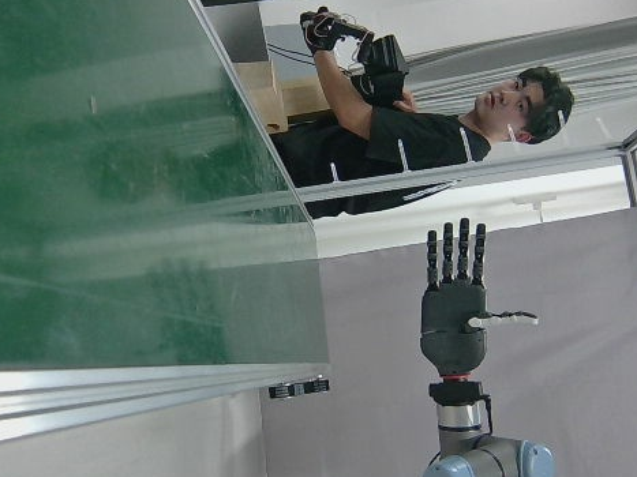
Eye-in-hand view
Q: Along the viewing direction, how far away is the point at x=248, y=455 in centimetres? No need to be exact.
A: 124 centimeters.
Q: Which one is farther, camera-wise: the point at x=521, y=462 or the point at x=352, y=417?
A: The point at x=352, y=417.
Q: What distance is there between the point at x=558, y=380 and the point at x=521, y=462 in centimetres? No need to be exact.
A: 54 centimeters.
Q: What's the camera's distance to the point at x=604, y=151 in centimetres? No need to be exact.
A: 153 centimeters.
